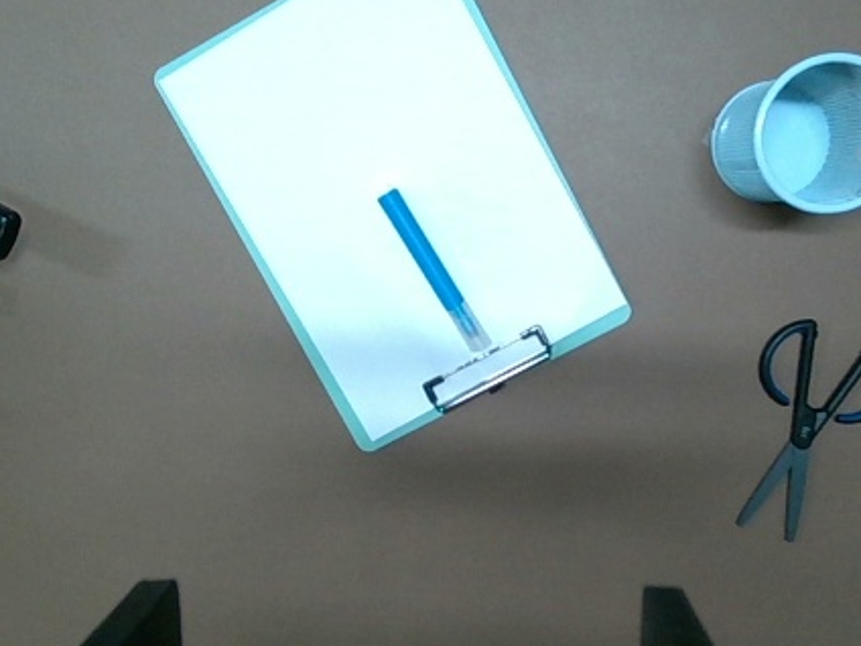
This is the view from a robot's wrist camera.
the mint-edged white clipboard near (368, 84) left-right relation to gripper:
left
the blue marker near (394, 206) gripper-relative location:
left 3.7 cm, up 9.4 cm, forward 39.1 cm
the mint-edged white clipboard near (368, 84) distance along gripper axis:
40.3 cm
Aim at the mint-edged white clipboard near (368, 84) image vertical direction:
up
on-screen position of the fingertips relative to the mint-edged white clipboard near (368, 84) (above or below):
below
